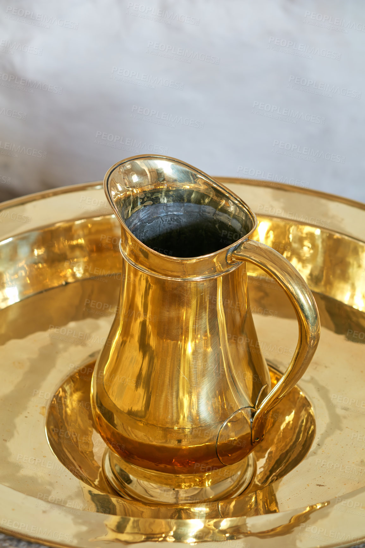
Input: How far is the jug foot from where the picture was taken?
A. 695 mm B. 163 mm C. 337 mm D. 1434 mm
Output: A. 695 mm
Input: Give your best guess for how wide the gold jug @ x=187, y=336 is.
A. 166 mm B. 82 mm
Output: A. 166 mm
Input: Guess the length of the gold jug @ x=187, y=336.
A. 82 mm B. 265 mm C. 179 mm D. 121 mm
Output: B. 265 mm
